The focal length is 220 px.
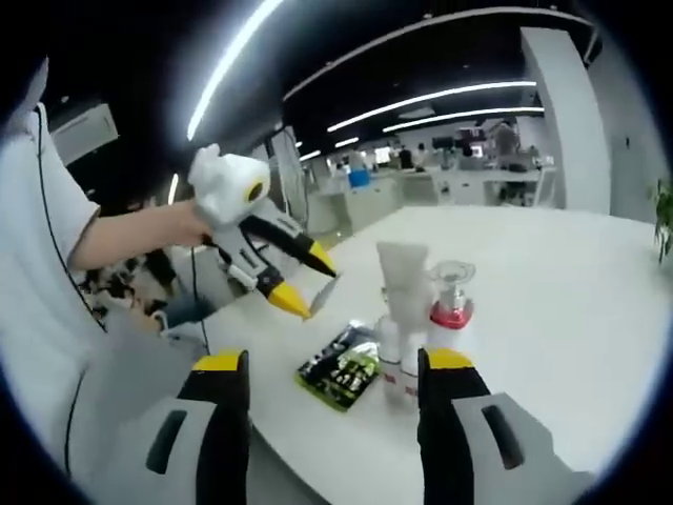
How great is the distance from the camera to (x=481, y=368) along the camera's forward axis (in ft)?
0.725

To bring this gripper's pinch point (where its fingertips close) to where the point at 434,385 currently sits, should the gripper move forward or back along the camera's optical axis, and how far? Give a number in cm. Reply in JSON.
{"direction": "back", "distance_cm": 5.6}

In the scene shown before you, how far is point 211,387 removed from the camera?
2.74 inches

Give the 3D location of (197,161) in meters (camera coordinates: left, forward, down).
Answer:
(0.134, 0.176, -0.091)

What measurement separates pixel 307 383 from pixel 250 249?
211 millimetres

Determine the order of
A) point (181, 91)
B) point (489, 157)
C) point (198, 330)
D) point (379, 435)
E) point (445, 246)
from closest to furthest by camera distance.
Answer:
1. point (379, 435)
2. point (198, 330)
3. point (445, 246)
4. point (181, 91)
5. point (489, 157)

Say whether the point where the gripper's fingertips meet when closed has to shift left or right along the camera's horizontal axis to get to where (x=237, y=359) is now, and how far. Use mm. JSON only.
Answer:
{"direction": "left", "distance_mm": 58}

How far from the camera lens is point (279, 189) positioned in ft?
2.310

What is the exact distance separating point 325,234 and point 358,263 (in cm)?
314.8

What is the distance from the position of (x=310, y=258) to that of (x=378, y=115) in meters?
4.895

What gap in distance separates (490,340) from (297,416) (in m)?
0.299

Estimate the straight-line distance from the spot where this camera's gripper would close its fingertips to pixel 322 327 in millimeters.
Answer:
306

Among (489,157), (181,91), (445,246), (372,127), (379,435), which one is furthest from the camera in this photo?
(372,127)

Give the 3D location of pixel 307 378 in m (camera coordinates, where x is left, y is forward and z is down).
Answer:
(0.039, 0.299, 0.188)

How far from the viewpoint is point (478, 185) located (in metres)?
1.866

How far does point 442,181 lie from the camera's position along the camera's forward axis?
2.154 m

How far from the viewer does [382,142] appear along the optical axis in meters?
4.371

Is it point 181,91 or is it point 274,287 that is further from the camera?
point 181,91

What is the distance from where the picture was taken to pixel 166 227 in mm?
227

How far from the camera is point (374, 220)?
2943 millimetres

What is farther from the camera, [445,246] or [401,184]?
[401,184]

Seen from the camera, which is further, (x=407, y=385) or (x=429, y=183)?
(x=429, y=183)

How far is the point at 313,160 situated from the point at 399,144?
197.9 cm

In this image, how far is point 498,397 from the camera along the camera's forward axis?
0.051 meters

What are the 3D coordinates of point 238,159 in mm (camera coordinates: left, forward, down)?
(97, 199, -97)

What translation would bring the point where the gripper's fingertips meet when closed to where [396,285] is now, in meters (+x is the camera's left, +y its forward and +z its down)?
(-0.053, 0.089, -0.023)

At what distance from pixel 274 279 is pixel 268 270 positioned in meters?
0.012
